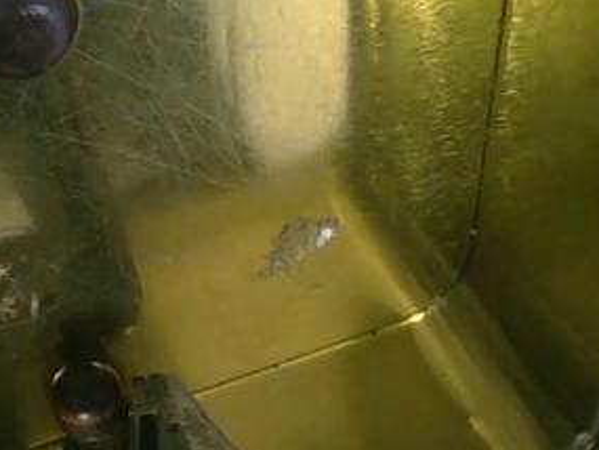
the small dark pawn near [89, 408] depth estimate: 137 mm
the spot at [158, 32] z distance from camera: 114 mm
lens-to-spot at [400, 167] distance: 148 mm
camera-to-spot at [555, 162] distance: 132 mm
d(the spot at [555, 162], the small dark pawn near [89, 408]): 76 mm
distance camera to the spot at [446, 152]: 149 mm
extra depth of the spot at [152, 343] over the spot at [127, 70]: 36 mm
